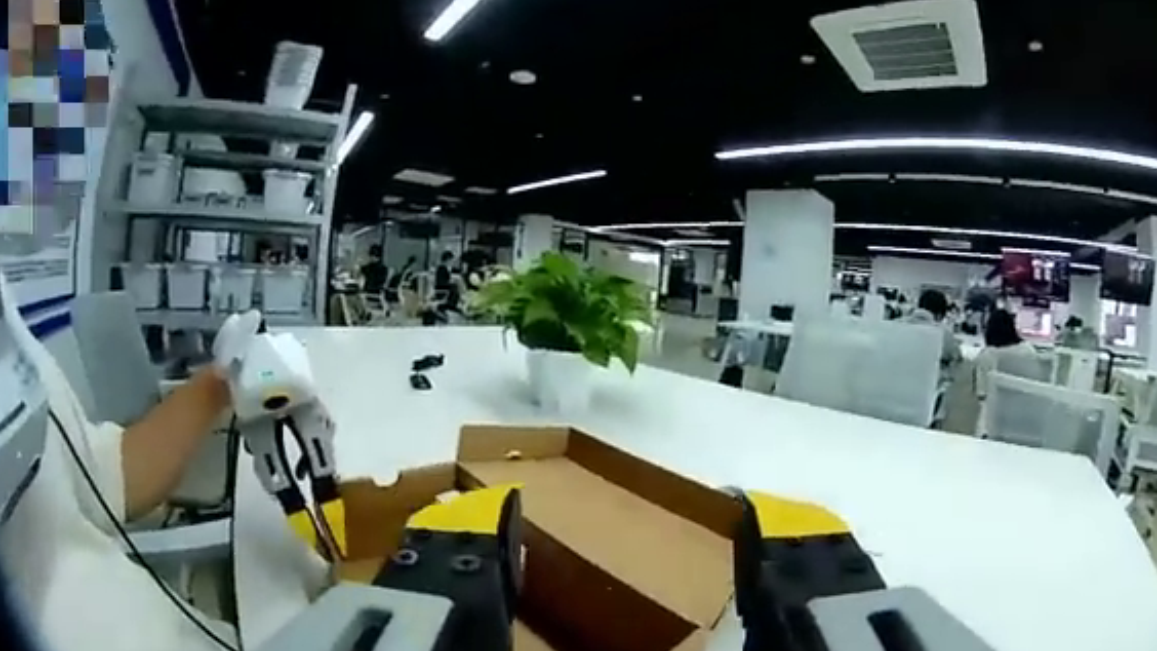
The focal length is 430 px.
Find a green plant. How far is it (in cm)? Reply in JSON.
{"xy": [567, 307], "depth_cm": 86.2}
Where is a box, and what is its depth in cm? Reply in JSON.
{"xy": [626, 539], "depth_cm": 31.2}
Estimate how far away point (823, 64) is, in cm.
237.5
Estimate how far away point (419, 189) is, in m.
5.363
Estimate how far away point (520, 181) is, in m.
5.482
